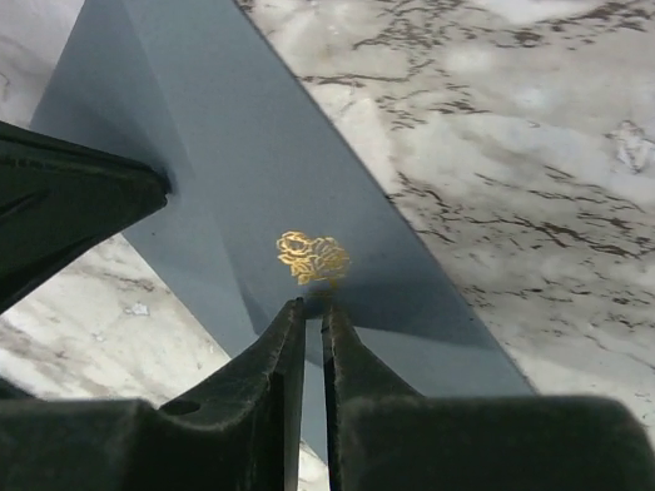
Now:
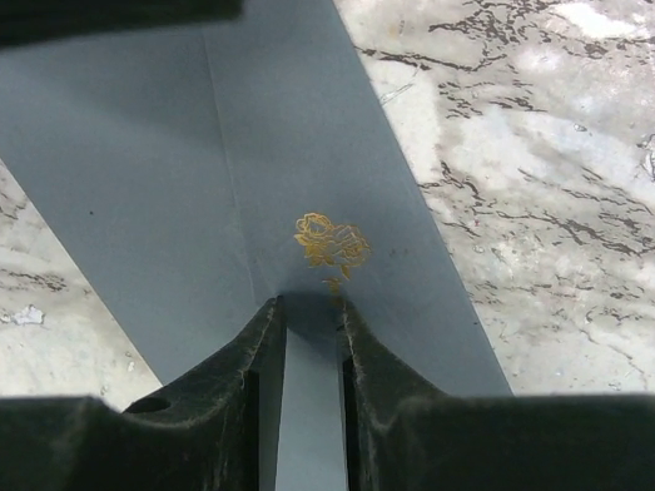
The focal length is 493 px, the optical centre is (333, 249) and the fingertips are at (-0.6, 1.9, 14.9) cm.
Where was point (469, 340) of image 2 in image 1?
[469, 340]
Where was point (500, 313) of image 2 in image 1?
[494, 316]
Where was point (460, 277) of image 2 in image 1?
[446, 281]
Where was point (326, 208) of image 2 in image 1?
[300, 225]
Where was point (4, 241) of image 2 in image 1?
[110, 255]
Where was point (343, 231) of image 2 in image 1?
[321, 243]
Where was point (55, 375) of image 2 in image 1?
[167, 353]
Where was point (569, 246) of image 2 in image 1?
[551, 249]
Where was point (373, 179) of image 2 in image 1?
[339, 195]
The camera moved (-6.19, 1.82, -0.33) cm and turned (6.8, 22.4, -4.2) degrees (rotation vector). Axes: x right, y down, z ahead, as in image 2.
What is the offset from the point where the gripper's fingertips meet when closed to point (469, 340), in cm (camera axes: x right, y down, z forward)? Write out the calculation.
Same point in image 1: (469, 340)
Lens distortion: small
Corrected for the turn = (469, 340) rotated by (-6.8, -22.4, 4.2) degrees = (264, 402)
Disparity in x = 264 − 469 = -205 px
Pixels from centre = 264 − 333 = -69 px
Depth = (focal length × move right − pixels from centre × move ahead) ÷ disparity = (493 × (-6.19) − (-69) × (-0.33)) ÷ (-205) = (-3051.67 − 22.77) ÷ (-205) = -3074.44 ÷ (-205) = 15.0 cm
Right of the camera = (x − centre x) × depth ÷ focal length = (469 − 333) × 15.0 ÷ 493 = 4.1 cm
Down from the camera = (y − centre y) × depth ÷ focal length = (340 − 249) × 15.0 ÷ 493 = 2.8 cm
Offset = (right, down, depth) − fingertips = (4.1, 2.8, 15.0) − (-0.6, 1.9, 14.9) = (4.7, 0.9, 0.1) cm
Between the fingers? maybe
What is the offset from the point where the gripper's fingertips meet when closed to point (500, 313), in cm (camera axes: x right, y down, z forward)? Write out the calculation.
Same point in image 1: (494, 316)
Lens distortion: small
Corrected for the turn = (494, 316) rotated by (-6.8, -22.4, 4.2) degrees = (290, 377)
Disparity in x = 290 − 500 = -210 px
Pixels from centre = 290 − 333 = -43 px
Depth = (focal length × move right − pixels from centre × move ahead) ÷ disparity = (493 × (-6.19) − (-43) × (-0.33)) ÷ (-210) = (-3051.67 − 14.19) ÷ (-210) = -3065.86 ÷ (-210) = 14.6 cm
Right of the camera = (x − centre x) × depth ÷ focal length = (500 − 333) × 14.6 ÷ 493 = 4.9 cm
Down from the camera = (y − centre y) × depth ÷ focal length = (313 − 249) × 14.6 ÷ 493 = 1.9 cm
Offset = (right, down, depth) − fingertips = (4.9, 1.9, 14.6) − (-0.6, 1.9, 14.9) = (5.5, 0.0, -0.3) cm
Between the fingers? no
